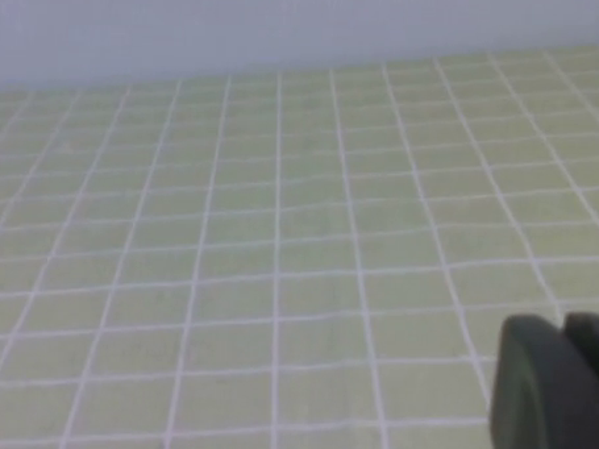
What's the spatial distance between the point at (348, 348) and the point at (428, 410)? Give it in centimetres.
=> 6 centimetres.
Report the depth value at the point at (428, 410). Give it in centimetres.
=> 42 centimetres.
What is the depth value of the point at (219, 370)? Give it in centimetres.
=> 45 centimetres.
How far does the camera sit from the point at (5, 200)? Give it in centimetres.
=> 63 centimetres.
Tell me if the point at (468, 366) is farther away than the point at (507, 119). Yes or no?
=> No.
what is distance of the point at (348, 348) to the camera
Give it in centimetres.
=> 47 centimetres.
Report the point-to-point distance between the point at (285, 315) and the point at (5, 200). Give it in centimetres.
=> 27 centimetres.
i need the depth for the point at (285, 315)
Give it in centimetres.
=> 49 centimetres.
